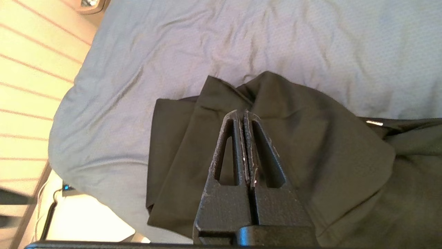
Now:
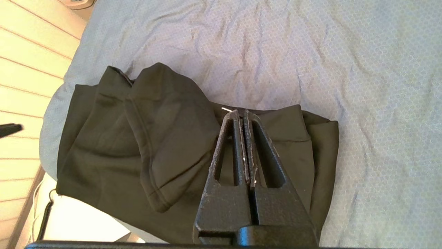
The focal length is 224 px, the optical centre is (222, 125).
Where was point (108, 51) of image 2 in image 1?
[118, 54]
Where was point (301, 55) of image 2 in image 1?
[307, 61]
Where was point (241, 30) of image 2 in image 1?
[248, 37]
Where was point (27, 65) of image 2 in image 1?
[37, 68]
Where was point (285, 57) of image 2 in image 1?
[291, 63]
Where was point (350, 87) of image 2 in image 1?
[355, 93]
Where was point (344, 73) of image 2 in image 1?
[349, 79]
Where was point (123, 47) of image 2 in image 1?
[133, 51]
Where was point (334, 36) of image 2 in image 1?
[340, 43]
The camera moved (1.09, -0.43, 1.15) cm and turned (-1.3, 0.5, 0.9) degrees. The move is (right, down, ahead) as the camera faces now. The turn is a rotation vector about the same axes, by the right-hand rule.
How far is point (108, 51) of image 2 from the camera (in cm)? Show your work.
In image 1: (118, 54)
Lens distortion: small
With the camera's turn undone = (118, 54) rotated by (1.3, -0.5, -0.9) degrees = (114, 50)
Shift in x = 114 - 108 = 6 px, too small to triangulate
Depth ≈ 56.9 cm
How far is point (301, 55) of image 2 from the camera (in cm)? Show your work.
In image 1: (307, 61)
Lens distortion: small
With the camera's turn undone = (307, 61) rotated by (1.3, -0.5, -0.9) degrees = (304, 54)
Shift in x = 304 - 301 = 3 px, too small to triangulate
Depth ≈ 43.0 cm
